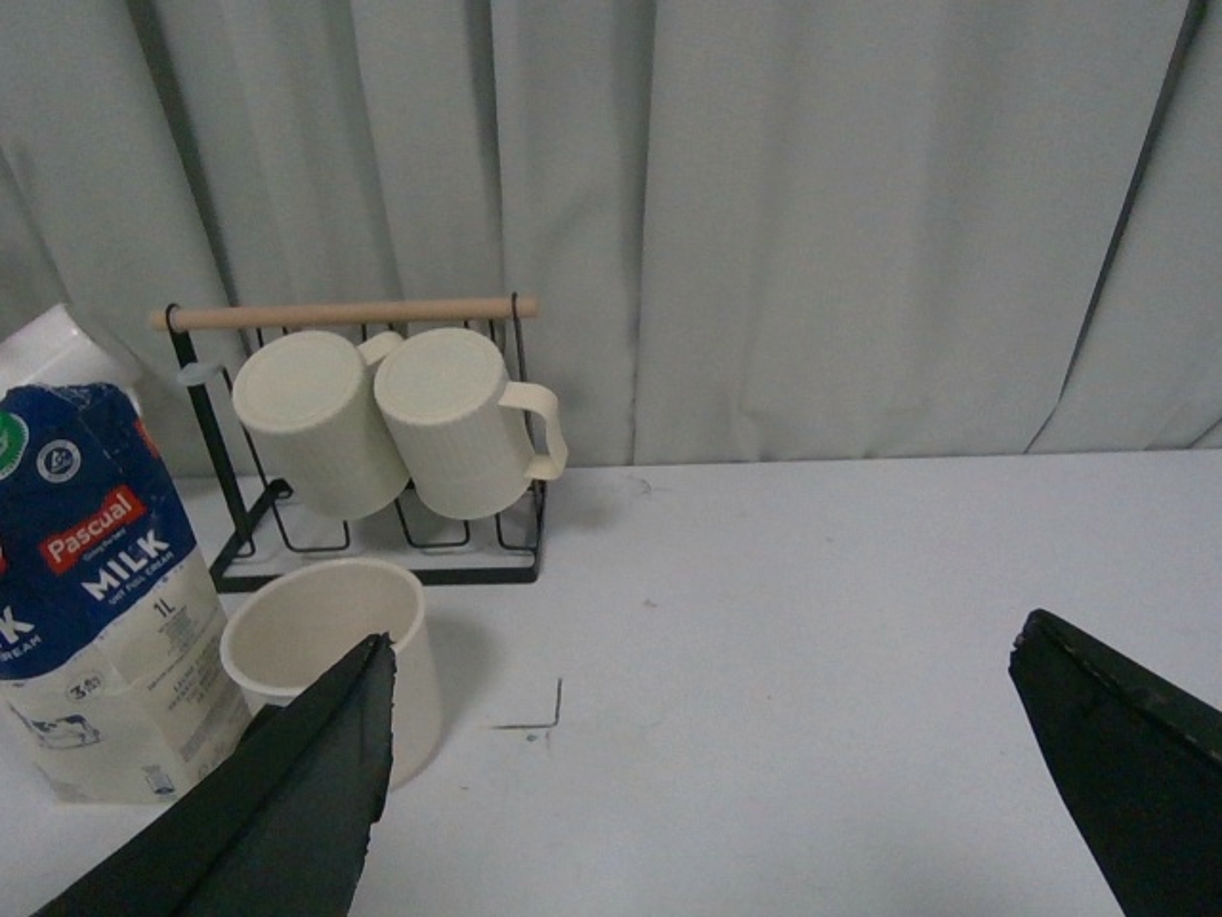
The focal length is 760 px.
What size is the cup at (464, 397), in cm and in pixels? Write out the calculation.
Physical size ≈ 11.5 cm
Endpoints: (434, 330), (512, 500)
Size in the image = √((512 − 434)² + (500 − 330)²) = 187 px
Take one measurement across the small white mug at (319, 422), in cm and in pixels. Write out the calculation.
Physical size ≈ 11.7 cm
Endpoints: (314, 330), (325, 515)
Size in the image = √((325 − 314)² + (515 − 330)²) = 185 px
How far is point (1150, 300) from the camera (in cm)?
54.8
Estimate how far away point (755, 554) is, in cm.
54.4
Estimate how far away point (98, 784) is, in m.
0.372
